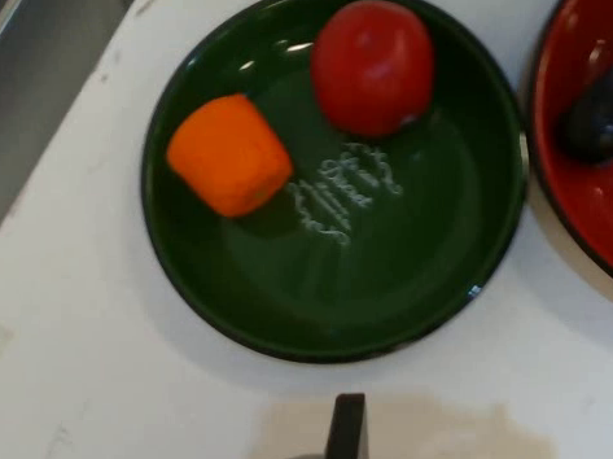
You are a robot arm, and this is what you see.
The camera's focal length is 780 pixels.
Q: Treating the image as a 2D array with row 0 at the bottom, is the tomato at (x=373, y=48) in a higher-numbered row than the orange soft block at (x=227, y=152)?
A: yes
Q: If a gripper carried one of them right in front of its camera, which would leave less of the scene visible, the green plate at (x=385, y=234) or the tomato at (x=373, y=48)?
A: the green plate
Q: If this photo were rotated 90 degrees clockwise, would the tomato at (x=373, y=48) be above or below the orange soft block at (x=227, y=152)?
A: below
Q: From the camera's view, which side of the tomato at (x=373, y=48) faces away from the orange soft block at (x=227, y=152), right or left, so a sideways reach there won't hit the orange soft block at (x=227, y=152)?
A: right
